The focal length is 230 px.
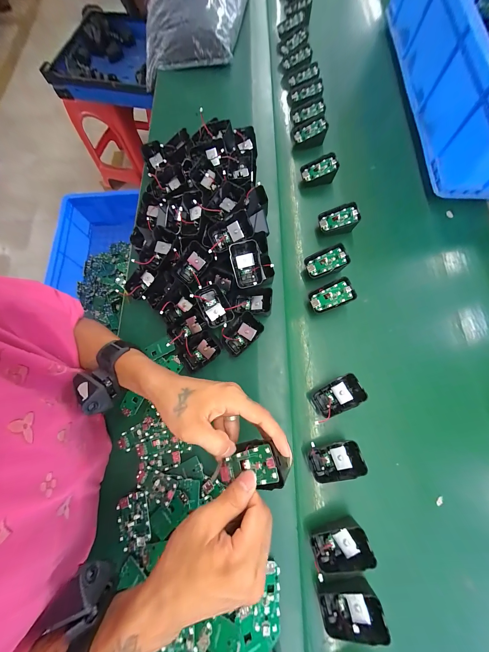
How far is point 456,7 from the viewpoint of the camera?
15.22 inches

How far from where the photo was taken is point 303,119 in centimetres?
50.6

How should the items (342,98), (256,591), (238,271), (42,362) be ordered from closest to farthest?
1. (256,591)
2. (42,362)
3. (238,271)
4. (342,98)

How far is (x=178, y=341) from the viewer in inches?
15.16

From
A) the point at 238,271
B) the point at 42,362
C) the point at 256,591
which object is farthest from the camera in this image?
the point at 238,271

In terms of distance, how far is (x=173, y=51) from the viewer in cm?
60.1

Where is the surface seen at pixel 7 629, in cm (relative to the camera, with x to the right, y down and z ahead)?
(-18.8, 24.1, 18.1)

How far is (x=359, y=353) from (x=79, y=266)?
1014 mm

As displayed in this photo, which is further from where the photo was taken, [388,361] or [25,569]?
[388,361]

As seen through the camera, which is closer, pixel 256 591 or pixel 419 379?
pixel 256 591

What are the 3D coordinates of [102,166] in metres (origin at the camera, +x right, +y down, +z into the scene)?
(-0.832, -0.936, 1.338)

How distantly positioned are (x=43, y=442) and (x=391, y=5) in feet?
3.67

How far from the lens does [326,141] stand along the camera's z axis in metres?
0.49

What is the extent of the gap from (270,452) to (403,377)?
0.51 m

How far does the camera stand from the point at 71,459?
0.833ft

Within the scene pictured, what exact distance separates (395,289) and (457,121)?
0.33 metres

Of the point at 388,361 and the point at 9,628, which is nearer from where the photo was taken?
the point at 9,628

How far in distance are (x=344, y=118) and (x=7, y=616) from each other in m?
0.84

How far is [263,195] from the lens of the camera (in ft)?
1.36

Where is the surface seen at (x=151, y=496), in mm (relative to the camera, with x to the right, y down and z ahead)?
(-129, 236, 316)

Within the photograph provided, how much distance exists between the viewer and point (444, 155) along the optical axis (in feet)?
1.38

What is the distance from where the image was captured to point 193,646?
261 millimetres
